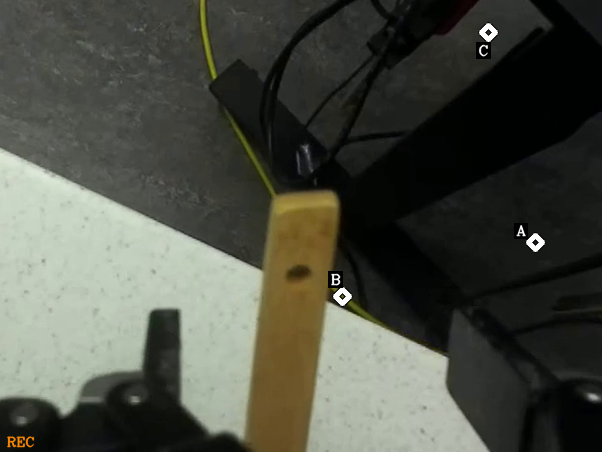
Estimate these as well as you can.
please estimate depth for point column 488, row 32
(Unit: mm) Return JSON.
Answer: {"estimate_mm": 1325}
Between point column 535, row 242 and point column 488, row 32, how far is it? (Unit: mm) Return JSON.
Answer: {"estimate_mm": 378}
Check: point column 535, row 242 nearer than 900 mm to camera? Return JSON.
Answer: {"estimate": false}
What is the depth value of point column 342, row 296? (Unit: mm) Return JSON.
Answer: {"estimate_mm": 1119}
